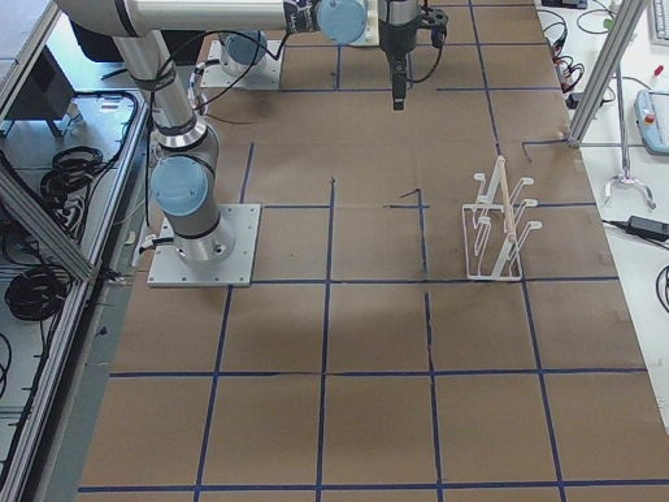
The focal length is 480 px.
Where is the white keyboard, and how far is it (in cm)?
(667, 27), 176.2 cm
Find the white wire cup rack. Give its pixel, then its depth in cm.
(496, 230), 123.4 cm
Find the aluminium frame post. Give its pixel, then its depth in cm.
(622, 27), 110.5 cm
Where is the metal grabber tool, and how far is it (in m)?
(626, 177), 1.433 m
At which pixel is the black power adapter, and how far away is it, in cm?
(638, 224), 133.2 cm
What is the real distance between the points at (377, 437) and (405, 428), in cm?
6.3
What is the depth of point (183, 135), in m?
1.058
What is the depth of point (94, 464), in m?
0.970
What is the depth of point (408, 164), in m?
1.382
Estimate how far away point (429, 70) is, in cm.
158.7
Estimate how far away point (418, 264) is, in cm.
120.2
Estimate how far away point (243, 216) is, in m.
1.264
